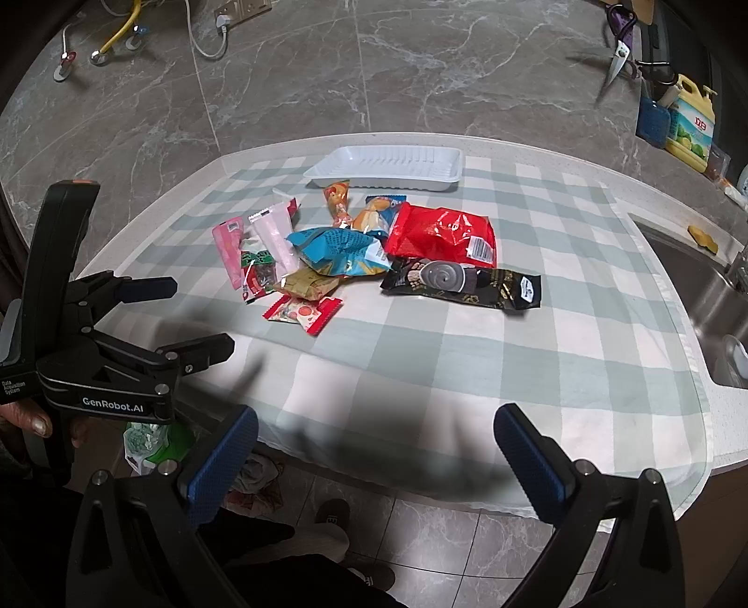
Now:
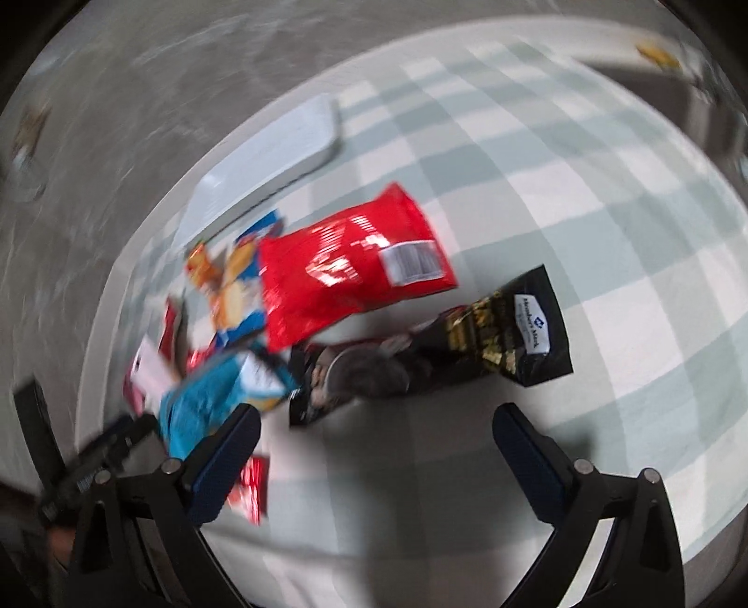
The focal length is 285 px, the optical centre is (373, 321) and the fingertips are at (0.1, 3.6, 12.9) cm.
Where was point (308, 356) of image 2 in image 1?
[409, 261]
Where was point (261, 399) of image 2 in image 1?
[372, 265]
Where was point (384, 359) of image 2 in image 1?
[460, 268]
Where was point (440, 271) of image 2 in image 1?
[491, 260]
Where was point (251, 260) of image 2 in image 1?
[387, 208]
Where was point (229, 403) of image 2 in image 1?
[351, 256]
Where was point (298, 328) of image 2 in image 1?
[407, 248]
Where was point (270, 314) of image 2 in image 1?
[394, 235]
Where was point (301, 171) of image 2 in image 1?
[425, 187]
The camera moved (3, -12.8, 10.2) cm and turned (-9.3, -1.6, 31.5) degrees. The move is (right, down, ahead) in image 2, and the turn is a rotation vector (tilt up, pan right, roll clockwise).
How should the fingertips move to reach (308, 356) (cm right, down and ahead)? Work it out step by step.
Same point in image 1: (409, 261)
Lens distortion: small
With the camera's turn undone = (409, 261) rotated by (9.3, 1.6, -31.5) degrees = (367, 200)
Shift in y = 200 - 356 = -156 px
Pixels from centre = 200 - 321 = -121 px
Depth = (focal length · move down - pixels from centre · move ahead) / shift = (285 · (-12.8) - (-121) · 10.2) / (-156) = (-3648 - (-1234.2)) / (-156) = -2413.8 / (-156) = 15.5 cm
Right of the camera = (x - centre x) · depth / focal length = (308 - 373) · 15.5 / 285 = -3.5 cm
Down from the camera = (y - centre y) · depth / focal length = (356 - 321) · 15.5 / 285 = 1.9 cm
Offset = (right, down, depth) - fingertips = (-3.5, 1.9, 15.5) - (0.1, 3.6, 12.9) = (-3.6, -1.7, 2.6) cm
Between the fingers? no
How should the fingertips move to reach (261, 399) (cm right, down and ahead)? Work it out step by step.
Same point in image 1: (372, 265)
Lens distortion: small
With the camera's turn undone = (372, 265) rotated by (9.3, 1.6, -31.5) degrees = (337, 225)
Shift in y = 225 - 399 = -174 px
Pixels from centre = 225 - 321 = -96 px
Depth = (focal length · move down - pixels from centre · move ahead) / shift = (285 · (-12.8) - (-96) · 10.2) / (-174) = (-3648 - (-979.2)) / (-174) = -2668.8 / (-174) = 15.3 cm
Right of the camera ≈ -6.5 cm
Down from the camera ≈ 4.6 cm
Offset = (right, down, depth) - fingertips = (-6.5, 4.6, 15.3) - (0.1, 3.6, 12.9) = (-6.6, 1.0, 2.4) cm
Between the fingers? no
